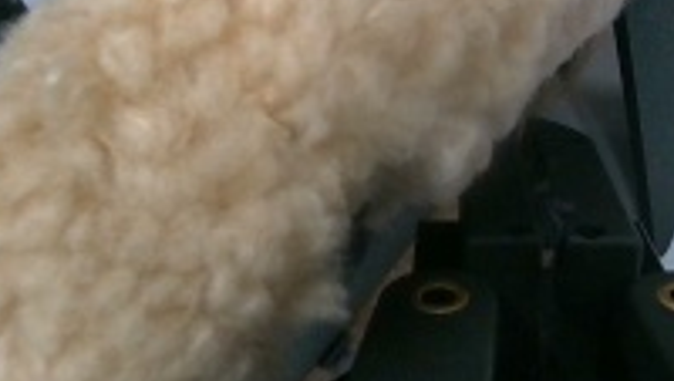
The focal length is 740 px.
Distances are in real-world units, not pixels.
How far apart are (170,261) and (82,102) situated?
2.4cm

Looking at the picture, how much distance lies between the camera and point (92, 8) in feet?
0.259

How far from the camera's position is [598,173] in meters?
0.087

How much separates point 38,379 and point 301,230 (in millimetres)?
28

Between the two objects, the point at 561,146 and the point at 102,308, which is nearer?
the point at 102,308

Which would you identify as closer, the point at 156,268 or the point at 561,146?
the point at 156,268

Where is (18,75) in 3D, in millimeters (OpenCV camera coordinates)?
(-31, -12, 77)

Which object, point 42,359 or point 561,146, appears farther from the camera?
point 561,146

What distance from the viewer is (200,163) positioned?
7.7 centimetres

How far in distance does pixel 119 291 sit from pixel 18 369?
0.063 ft

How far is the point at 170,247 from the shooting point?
61mm

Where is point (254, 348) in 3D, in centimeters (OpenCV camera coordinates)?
(-0.7, 1.3, 6.4)

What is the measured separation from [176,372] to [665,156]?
12.4 cm

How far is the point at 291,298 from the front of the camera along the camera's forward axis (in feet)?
0.212

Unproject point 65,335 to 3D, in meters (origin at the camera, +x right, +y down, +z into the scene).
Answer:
(-0.024, 0.013, 0.070)

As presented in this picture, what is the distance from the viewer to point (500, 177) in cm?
9.0

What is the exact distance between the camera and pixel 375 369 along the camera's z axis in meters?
0.064

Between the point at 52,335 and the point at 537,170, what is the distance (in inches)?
2.26

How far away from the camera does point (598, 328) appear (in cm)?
7.7

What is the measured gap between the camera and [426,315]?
0.232 ft
